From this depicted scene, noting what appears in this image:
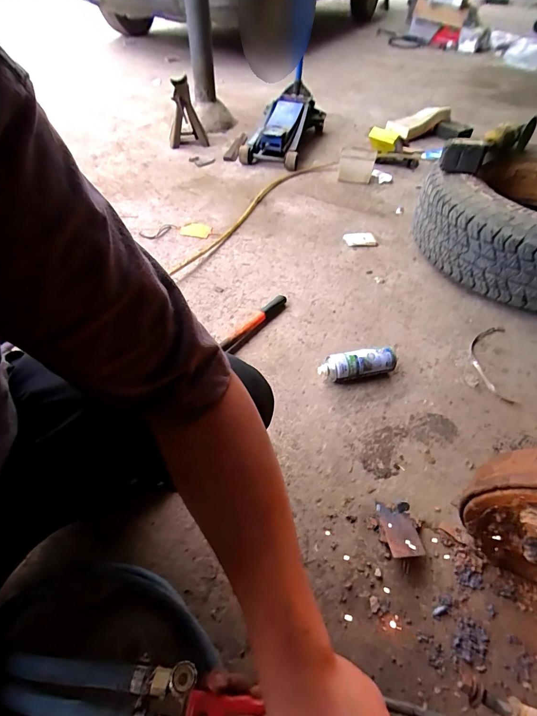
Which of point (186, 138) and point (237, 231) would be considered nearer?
point (237, 231)

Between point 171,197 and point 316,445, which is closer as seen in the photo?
point 316,445

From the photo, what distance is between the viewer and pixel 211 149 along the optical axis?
1.62m

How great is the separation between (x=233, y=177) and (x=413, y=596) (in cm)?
155.8

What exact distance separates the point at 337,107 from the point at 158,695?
246.0 cm

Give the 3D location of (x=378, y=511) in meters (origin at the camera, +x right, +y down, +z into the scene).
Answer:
(0.205, 0.285, 0.625)

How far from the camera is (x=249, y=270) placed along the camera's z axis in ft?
3.52

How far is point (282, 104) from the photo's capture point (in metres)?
1.66

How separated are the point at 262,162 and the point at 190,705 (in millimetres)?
1674

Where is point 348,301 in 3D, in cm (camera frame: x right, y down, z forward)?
(23.8, -16.6, 100.3)

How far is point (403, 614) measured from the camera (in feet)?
1.79

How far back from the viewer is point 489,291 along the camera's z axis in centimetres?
94.7

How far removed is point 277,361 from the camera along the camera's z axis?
843mm

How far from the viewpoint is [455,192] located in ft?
2.98

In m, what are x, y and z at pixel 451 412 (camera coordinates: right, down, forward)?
(0.423, 0.127, 0.779)

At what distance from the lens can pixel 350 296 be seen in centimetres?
101.3

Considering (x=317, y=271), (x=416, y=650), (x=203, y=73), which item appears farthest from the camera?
(x=203, y=73)

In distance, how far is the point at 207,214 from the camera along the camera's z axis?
4.235 feet

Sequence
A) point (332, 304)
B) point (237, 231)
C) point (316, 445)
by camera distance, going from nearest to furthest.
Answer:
point (316, 445)
point (332, 304)
point (237, 231)

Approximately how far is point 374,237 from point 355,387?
636 millimetres

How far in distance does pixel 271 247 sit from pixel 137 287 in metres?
1.01

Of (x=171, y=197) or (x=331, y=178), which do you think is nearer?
(x=171, y=197)

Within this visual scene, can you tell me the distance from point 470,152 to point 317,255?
0.49 meters
